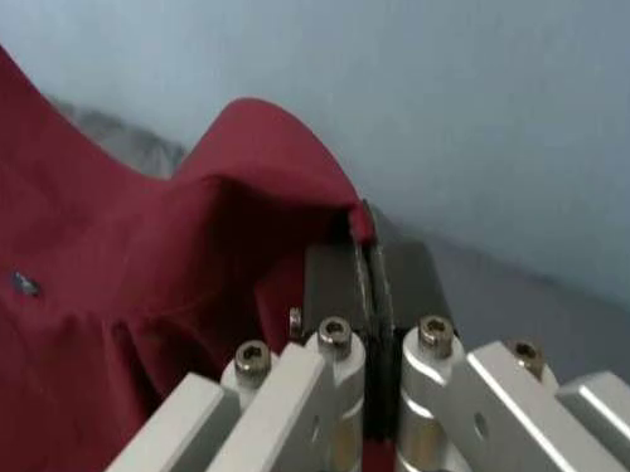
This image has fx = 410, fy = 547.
Depth to the spot at <446, 74>, please. Measure in cm. -> 49.8
Distance of the spot at <543, 20> from the lens, in cm? -> 41.4
Is the separation between the spot at <329, 88> and the camera under 100 cm? -> Yes
For this image, determine the depth of the spot at <300, 29>. Measure in cm. -> 58.3
Next, the distance between the spot at <329, 88> and the spot at <543, 20>. Measure in cm. -> 28.9
